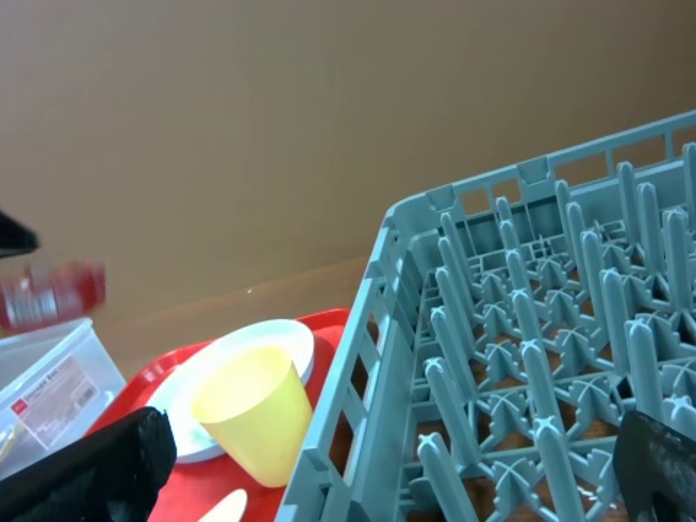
Q: How far is the cup from where the fingertips are?
A: 24.4cm from the fingertips.
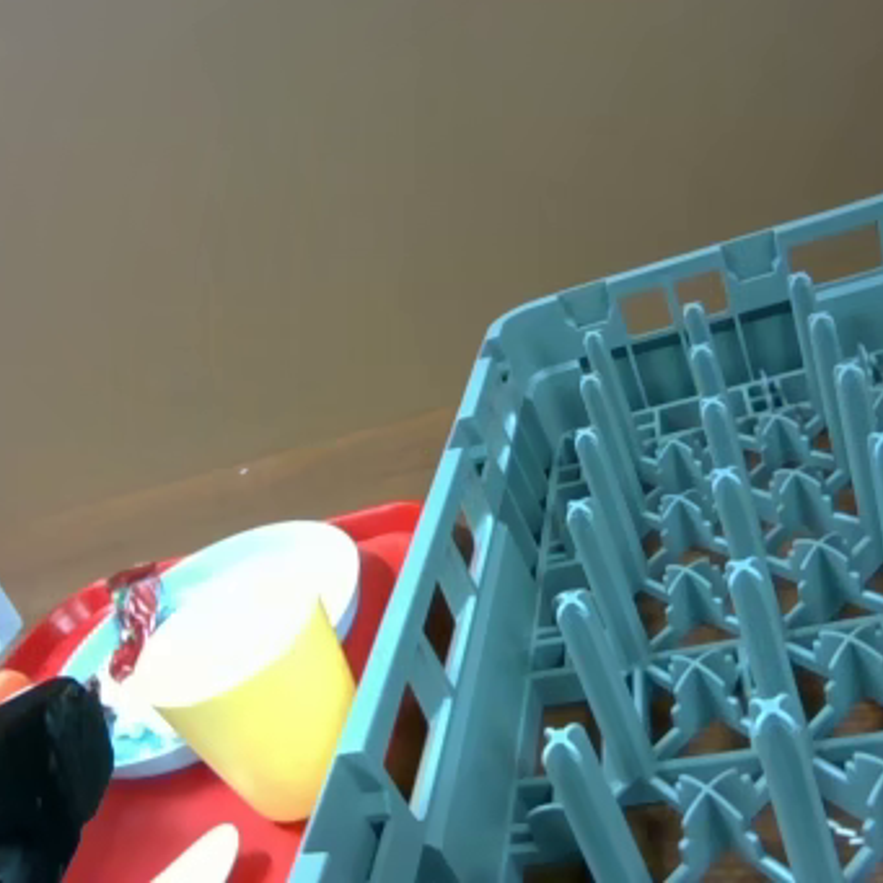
Q: How far is the small yellow cup from where the fingertips are?
A: 23.0cm from the fingertips.
